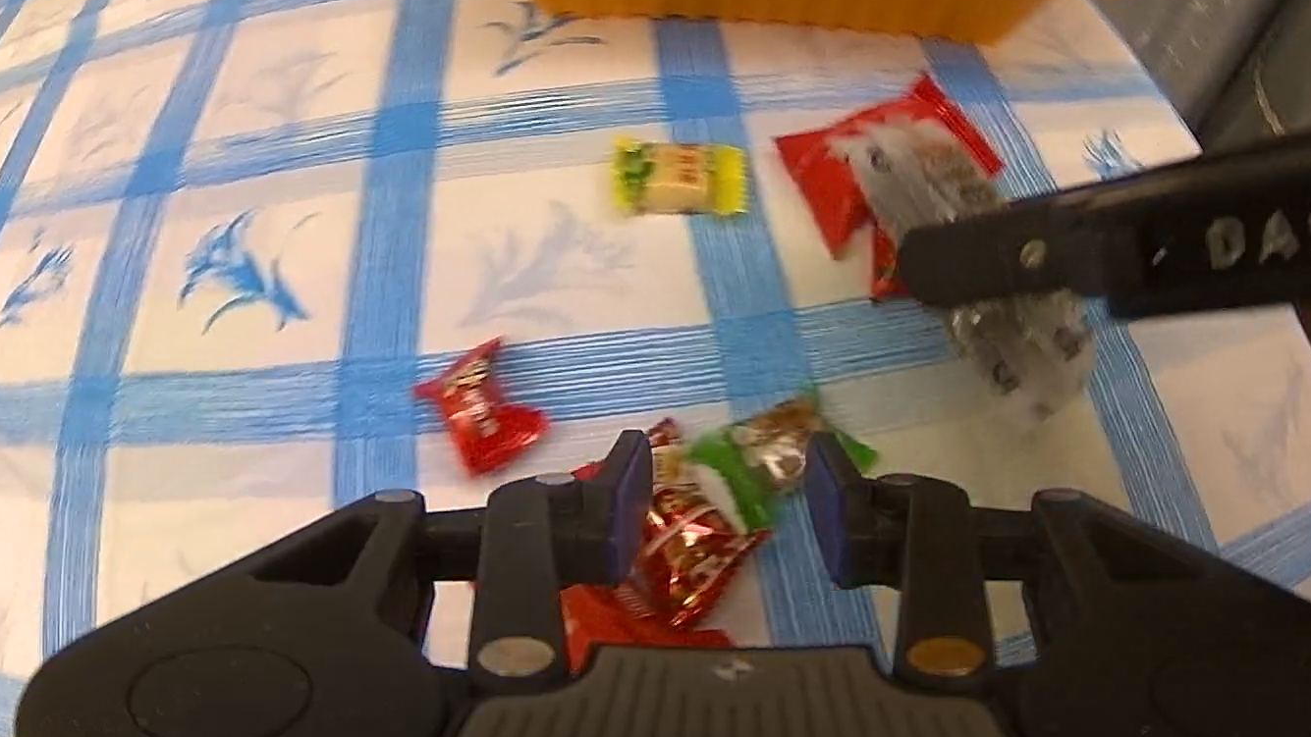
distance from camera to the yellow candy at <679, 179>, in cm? It's roughly 24.0 centimetres from the lens.
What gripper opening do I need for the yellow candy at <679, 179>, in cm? The yellow candy at <679, 179>: about 2.4 centimetres.
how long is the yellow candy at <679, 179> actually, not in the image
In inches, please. 1.8 inches or so.
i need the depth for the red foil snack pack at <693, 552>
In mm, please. 171 millimetres.
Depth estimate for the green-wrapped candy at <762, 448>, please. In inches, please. 7.4 inches.
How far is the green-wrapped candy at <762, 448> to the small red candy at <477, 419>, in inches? Looks like 3.0 inches.
